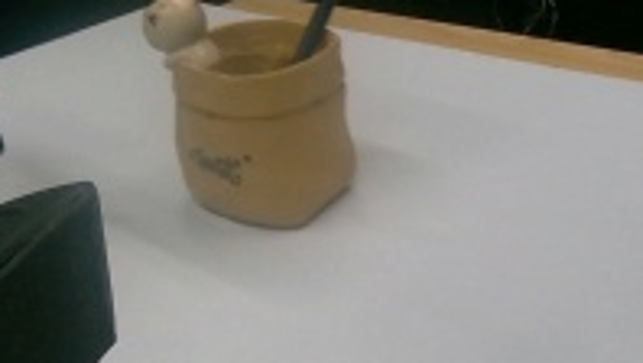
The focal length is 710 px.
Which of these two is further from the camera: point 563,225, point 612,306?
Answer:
Point 563,225.
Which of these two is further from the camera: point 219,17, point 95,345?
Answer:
Point 219,17.
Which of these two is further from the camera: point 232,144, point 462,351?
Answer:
Point 232,144.
